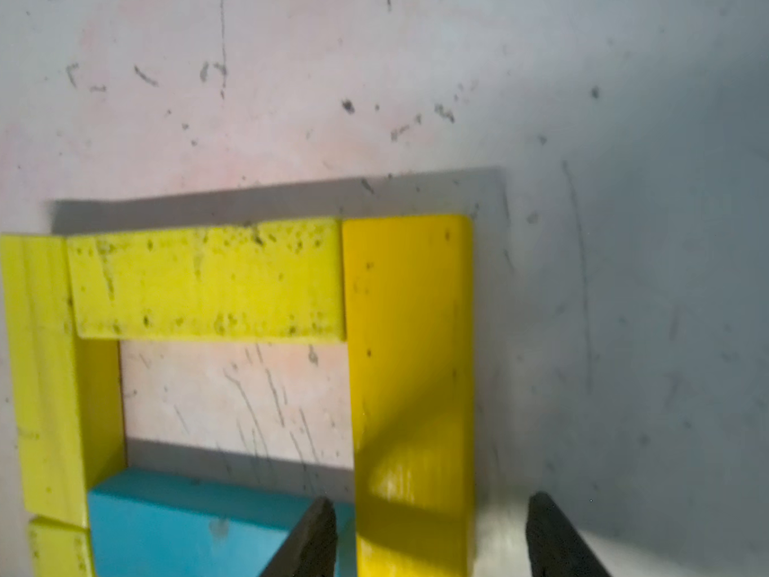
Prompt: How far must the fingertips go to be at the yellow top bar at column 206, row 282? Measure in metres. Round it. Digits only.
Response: 0.08

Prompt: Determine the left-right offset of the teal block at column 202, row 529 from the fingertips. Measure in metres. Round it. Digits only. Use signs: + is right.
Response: -0.07

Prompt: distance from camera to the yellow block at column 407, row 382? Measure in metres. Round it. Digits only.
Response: 0.09

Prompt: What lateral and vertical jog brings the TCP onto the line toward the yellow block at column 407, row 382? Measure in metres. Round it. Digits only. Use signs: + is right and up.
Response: 0.00, 0.03

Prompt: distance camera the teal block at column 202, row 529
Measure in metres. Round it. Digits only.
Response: 0.11

